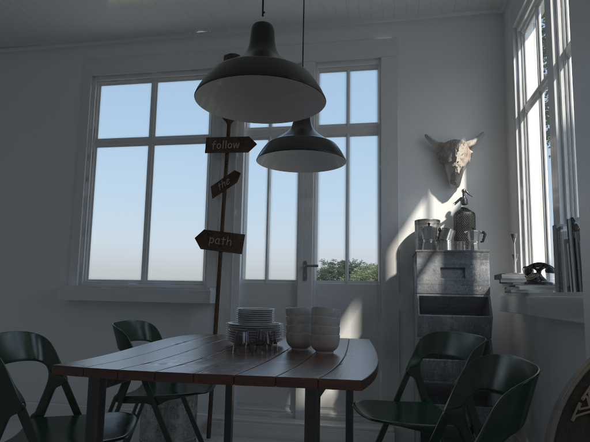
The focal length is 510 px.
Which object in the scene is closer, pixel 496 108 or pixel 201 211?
pixel 496 108

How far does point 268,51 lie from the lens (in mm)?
2463

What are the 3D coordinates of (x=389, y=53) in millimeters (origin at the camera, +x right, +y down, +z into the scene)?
(841, -1577, 4560)

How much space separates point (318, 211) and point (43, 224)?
2716 millimetres

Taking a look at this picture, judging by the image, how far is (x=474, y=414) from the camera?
246cm

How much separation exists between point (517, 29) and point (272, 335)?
7048 millimetres

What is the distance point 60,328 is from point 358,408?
330 cm

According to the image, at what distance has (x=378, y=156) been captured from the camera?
4535 millimetres

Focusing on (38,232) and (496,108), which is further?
(38,232)

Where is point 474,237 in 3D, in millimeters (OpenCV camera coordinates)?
(1343, 53, 3822)

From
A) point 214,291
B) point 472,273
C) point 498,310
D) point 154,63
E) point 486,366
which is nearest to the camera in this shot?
point 486,366

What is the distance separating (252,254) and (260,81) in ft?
7.19

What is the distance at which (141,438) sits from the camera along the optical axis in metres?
3.90

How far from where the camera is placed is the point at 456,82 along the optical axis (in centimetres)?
444

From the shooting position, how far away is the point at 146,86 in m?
5.06

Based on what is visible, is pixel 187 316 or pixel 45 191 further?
pixel 45 191

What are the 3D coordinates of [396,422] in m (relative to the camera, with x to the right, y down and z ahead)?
(0.49, 0.92, 2.46)

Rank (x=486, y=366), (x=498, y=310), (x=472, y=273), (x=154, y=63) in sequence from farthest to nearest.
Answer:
1. (x=154, y=63)
2. (x=498, y=310)
3. (x=472, y=273)
4. (x=486, y=366)

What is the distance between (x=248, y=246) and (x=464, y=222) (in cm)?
189

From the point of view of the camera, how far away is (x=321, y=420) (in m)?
4.28

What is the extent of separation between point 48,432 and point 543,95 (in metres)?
3.57

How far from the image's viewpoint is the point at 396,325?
14.0 feet

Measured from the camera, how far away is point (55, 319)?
486cm
